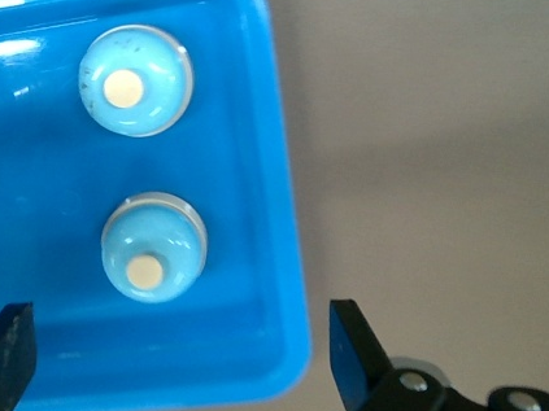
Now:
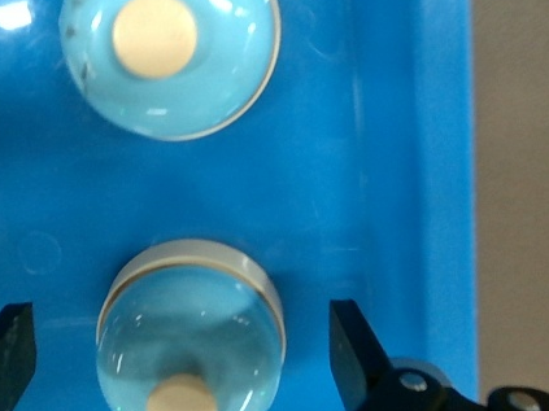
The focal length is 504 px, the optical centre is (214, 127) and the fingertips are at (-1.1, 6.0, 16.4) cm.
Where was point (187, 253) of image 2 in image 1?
[150, 198]
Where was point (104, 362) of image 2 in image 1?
[105, 253]
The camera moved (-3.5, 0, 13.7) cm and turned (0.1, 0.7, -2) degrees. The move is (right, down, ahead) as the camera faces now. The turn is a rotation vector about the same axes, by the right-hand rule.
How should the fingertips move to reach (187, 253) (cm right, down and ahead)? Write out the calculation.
In image 1: (150, 198)
Lens distortion: small
Without the rotation = (150, 198) rotated by (-0.1, -0.7, 2) degrees = (141, 197)
Shift in y = 197 − 253 = -56 px
Pixels from centre = 197 − 127 = 70 px
Depth = (focal length × move down − pixels from centre × move ahead) ÷ shift = (504 × 0 − 70 × 13.7) ÷ (-56) = (0 − 959) ÷ (-56) = -959 ÷ (-56) = 17.1 cm
Right of the camera = (x − centre x) × depth ÷ focal length = (187 − 214) × 17.1 ÷ 504 = -0.9 cm
Down from the camera = (y − centre y) × depth ÷ focal length = (253 − 127) × 17.1 ÷ 504 = 4.3 cm
From the fingertips = (right, down, depth) − fingertips = (-0.9, 4.3, 17.1) − (-1.1, 6.0, 16.4) = (0.2, -1.7, 0.7) cm
Would the fingertips close on that exact spot? maybe
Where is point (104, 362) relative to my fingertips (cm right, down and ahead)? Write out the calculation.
In image 1: (105, 253)
Lens distortion: small
Without the rotation = (105, 253) rotated by (-0.1, -0.7, 2) degrees = (94, 250)
Shift in y = 250 − 362 = -112 px
Pixels from centre = 250 − 127 = 123 px
Depth = (focal length × move down − pixels from centre × move ahead) ÷ shift = (504 × 0 − 123 × 13.7) ÷ (-112) = (0 − 1685.1) ÷ (-112) = -1685.1 ÷ (-112) = 15.0 cm
Right of the camera = (x − centre x) × depth ÷ focal length = (104 − 214) × 15.0 ÷ 504 = -3.3 cm
Down from the camera = (y − centre y) × depth ÷ focal length = (362 − 127) × 15.0 ÷ 504 = 7.0 cm
From the fingertips = (right, down, depth) − fingertips = (-3.3, 7.0, 15.0) − (-1.1, 6.0, 16.4) = (-2.2, 1.0, -1.4) cm
Would the fingertips close on that exact spot? maybe
